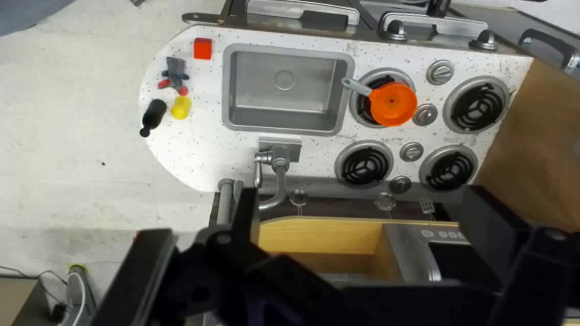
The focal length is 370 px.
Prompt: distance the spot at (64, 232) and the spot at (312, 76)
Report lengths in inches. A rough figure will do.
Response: That's roughly 60 inches.

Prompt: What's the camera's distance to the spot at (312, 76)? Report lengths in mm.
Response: Around 781 millimetres.

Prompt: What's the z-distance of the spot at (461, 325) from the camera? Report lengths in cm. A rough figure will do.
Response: It's 8 centimetres away.

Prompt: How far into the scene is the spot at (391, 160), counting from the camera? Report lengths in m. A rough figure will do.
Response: That's 0.87 metres.

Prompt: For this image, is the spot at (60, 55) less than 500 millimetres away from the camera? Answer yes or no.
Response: No.

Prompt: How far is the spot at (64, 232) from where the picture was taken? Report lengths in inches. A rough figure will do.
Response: Roughly 68 inches from the viewpoint.

